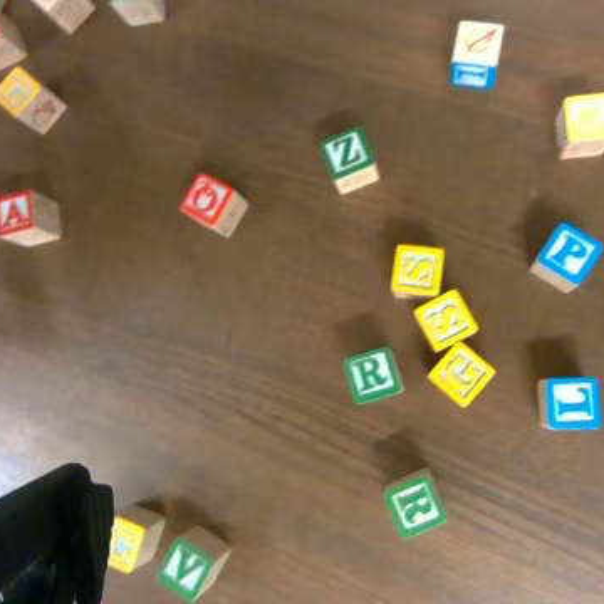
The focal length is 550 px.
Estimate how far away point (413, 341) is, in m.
0.38
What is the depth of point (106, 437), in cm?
39.5
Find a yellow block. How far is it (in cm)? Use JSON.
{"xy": [460, 374], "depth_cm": 34.0}
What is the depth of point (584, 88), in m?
0.39
